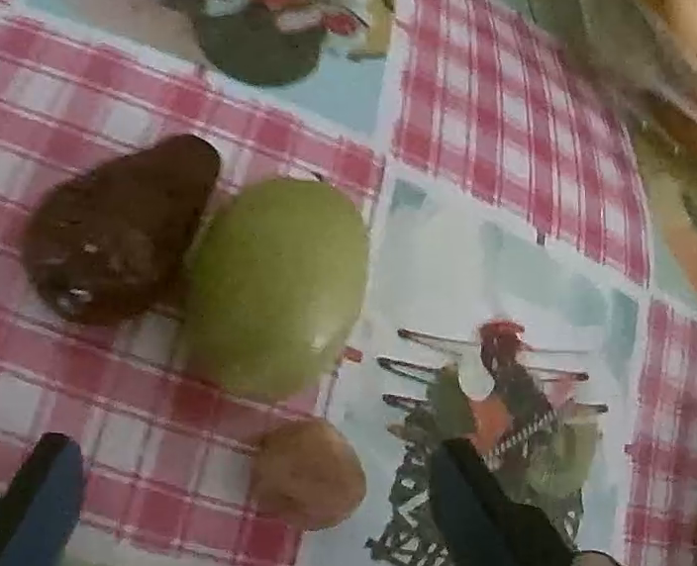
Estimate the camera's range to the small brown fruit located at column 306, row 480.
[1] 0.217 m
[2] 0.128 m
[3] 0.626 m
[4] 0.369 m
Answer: 2
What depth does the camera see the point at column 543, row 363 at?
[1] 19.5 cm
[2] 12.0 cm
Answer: 1
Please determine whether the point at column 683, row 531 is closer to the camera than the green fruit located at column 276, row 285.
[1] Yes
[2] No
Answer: 2
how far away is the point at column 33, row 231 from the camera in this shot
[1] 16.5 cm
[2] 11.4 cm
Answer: 2
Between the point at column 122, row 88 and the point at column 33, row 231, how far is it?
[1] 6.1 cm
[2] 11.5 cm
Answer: 1
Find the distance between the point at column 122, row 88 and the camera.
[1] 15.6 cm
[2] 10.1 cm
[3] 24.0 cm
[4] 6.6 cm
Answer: 1
